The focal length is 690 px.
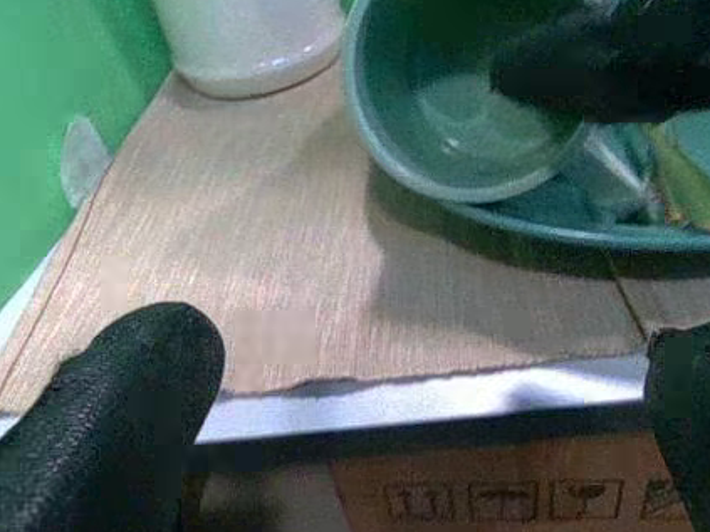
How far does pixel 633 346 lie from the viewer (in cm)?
20.8

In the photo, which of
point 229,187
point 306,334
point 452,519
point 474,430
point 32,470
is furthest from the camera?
point 452,519

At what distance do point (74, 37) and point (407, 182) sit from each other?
0.674 feet

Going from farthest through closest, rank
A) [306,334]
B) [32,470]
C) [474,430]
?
[306,334], [474,430], [32,470]

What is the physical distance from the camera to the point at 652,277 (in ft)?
0.746

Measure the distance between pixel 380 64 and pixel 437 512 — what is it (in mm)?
348

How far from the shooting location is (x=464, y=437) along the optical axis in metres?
0.203

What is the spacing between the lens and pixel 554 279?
0.235 metres

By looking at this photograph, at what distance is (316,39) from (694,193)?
224 millimetres

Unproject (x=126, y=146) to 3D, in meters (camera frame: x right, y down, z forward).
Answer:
(-0.120, -0.062, 0.364)

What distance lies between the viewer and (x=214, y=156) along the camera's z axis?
34.4cm

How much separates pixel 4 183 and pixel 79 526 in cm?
26.1

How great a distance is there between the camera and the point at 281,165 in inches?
12.83

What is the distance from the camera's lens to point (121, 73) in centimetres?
37.1

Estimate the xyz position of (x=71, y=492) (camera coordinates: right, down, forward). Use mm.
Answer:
(-26, 21, 62)

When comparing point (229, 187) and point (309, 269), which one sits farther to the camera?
point (229, 187)

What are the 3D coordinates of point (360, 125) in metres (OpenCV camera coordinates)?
(0.002, -0.046, 0.225)

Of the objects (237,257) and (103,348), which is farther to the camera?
(237,257)

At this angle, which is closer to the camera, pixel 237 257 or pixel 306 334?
pixel 306 334

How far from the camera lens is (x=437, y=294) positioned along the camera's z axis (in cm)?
24.1

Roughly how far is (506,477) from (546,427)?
26.3 cm

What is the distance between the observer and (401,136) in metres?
0.237

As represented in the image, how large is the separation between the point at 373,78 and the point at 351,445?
0.120 metres
